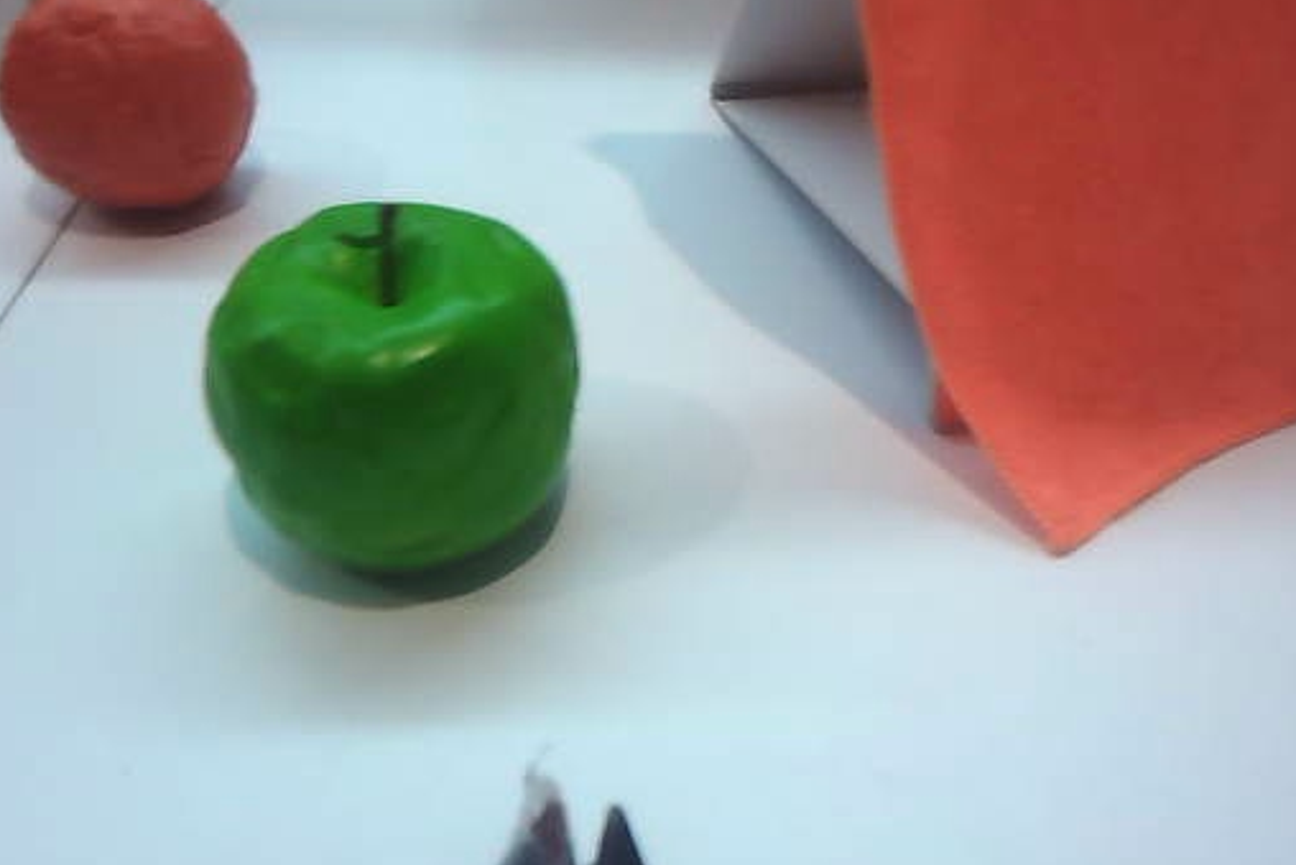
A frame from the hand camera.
> Looking at the green apple seen at (394,381), how wide is it in millimeters? Leave out the unit.
76
> Which is closer: the green apple seen at (394,381), the orange ball seen at (123,88)?
green apple
> Please give distance of the cloth seen at (1151,108) from the green apple seen at (394,381). Report lengths in millimeters. Leave out the unit.
196
